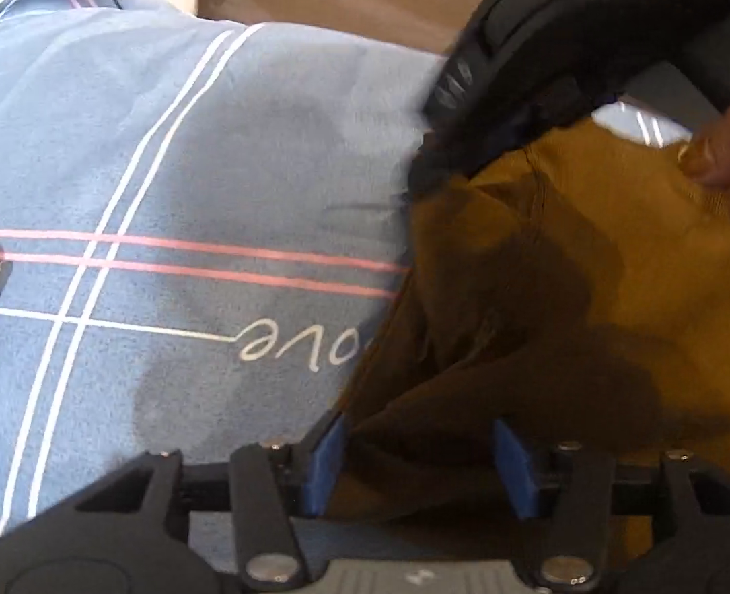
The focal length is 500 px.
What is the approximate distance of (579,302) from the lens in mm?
225

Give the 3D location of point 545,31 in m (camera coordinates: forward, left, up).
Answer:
(0.135, -0.054, 0.083)

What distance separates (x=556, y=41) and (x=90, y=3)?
1.396 ft

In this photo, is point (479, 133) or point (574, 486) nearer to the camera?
point (574, 486)

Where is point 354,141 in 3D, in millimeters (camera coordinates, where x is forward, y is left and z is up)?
(265, 7, 84)

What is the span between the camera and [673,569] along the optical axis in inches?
2.04

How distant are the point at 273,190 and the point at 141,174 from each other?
7.4 cm

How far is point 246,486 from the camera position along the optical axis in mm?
85

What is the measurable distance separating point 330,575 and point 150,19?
0.399m

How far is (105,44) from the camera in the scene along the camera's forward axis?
30.2 cm

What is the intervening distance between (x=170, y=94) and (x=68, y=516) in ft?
0.888

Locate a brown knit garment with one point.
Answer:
(602, 300)

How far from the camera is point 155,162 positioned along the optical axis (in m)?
0.246

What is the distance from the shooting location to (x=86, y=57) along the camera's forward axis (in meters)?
0.292

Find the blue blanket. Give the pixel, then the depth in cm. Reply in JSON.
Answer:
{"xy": [178, 152], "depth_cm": 25.0}

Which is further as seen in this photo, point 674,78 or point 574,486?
point 674,78

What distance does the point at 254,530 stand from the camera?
0.071 m

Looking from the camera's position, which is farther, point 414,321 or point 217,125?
point 217,125

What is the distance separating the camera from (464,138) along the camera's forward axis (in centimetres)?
18.1
